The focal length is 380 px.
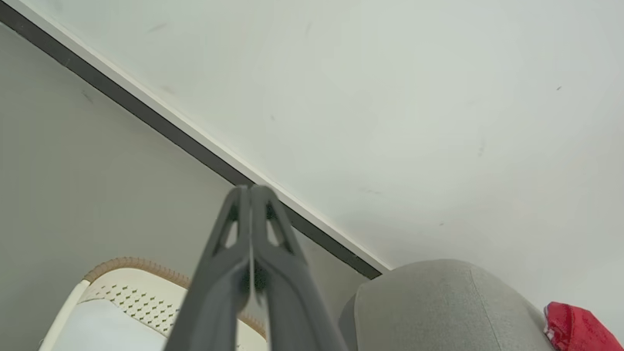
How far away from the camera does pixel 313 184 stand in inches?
34.52

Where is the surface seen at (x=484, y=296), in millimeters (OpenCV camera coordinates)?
(268, 191, 649)

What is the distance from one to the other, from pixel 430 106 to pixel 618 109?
1.099 feet

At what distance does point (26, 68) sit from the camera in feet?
1.97

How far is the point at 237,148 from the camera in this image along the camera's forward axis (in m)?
0.81

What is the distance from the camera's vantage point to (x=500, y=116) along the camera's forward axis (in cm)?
77.7

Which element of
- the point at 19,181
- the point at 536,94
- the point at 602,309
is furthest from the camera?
the point at 602,309

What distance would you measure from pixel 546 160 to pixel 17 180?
38.12 inches

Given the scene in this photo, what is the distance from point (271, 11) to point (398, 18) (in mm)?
213

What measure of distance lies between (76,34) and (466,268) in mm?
824

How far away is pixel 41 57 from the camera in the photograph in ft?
2.09

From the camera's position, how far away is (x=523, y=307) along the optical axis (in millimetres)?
686

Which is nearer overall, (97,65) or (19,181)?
(19,181)

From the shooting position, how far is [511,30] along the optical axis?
2.219 ft

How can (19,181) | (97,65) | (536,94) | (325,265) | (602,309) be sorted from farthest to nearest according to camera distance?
(602,309), (325,265), (536,94), (97,65), (19,181)

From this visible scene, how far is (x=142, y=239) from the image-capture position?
603 millimetres

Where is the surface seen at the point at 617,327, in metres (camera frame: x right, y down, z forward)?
(0.865, 0.434, 1.209)

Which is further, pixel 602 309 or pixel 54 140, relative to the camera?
pixel 602 309

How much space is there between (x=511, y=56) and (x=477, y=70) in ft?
0.18

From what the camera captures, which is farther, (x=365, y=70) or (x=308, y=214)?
(x=308, y=214)

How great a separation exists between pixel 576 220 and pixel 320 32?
0.73 metres

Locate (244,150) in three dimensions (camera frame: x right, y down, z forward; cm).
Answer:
(-14.7, -5.5, 81.6)

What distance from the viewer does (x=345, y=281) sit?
99.1 cm
